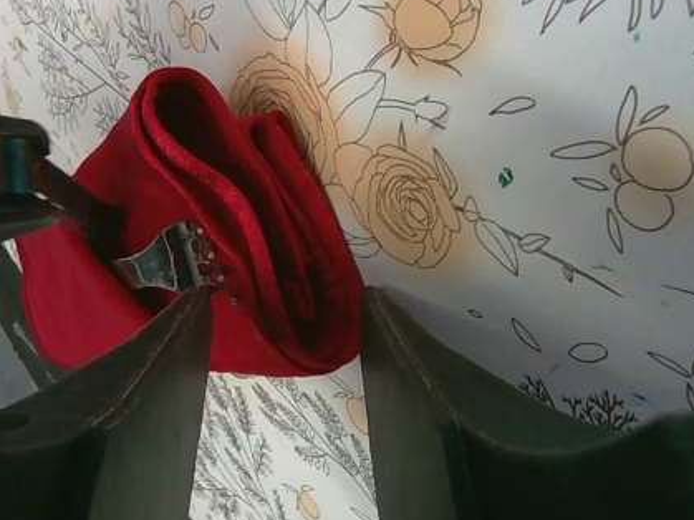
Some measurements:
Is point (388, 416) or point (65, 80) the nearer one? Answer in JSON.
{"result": "point (388, 416)"}
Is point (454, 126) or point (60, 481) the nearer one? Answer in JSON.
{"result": "point (60, 481)"}
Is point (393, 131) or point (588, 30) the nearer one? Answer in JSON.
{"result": "point (588, 30)"}
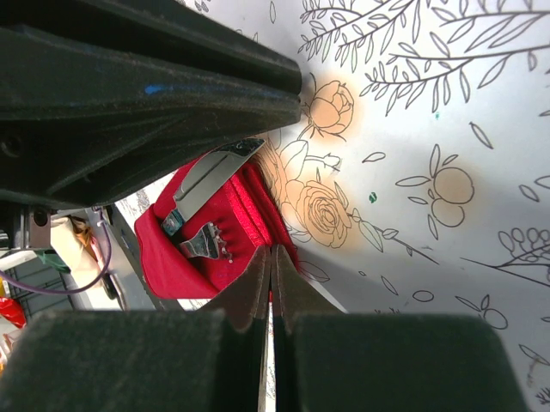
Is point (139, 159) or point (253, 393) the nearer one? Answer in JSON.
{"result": "point (253, 393)"}
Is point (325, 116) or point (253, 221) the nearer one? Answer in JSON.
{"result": "point (325, 116)"}
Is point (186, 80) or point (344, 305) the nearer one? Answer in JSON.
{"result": "point (186, 80)"}
